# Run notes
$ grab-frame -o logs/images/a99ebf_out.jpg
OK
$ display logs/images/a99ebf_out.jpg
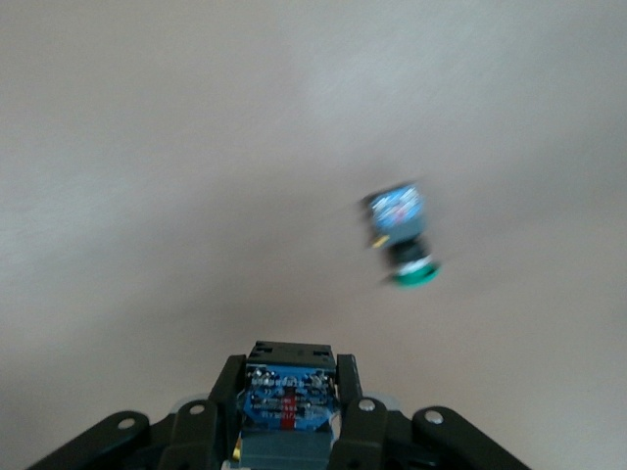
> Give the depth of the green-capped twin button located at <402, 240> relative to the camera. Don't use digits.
Two hundred ninety-six millimetres
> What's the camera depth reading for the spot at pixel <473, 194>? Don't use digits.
Three hundred eleven millimetres
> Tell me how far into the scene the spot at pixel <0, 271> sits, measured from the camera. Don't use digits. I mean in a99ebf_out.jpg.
Three hundred twenty-nine millimetres
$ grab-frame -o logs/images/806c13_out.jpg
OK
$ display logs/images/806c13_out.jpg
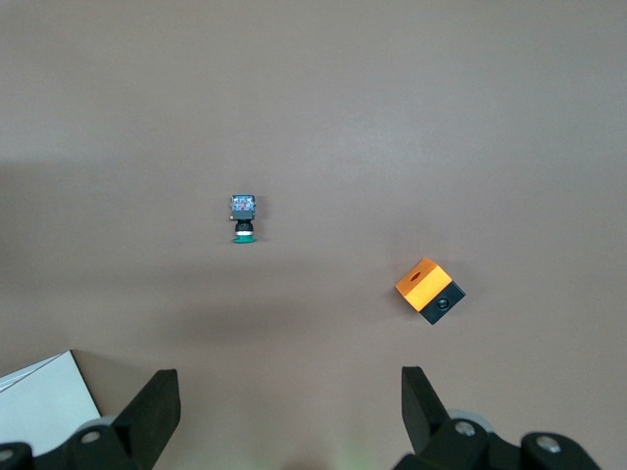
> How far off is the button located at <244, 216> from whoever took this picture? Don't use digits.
Six hundred seventeen millimetres
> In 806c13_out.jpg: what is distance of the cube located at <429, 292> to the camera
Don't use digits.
Five hundred seventy-five millimetres
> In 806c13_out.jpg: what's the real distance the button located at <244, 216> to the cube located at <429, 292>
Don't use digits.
Three hundred fourteen millimetres
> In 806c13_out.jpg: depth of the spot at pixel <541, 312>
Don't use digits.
Six hundred fifty-seven millimetres
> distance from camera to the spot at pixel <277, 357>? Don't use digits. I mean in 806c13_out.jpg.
Six hundred seventy-four millimetres
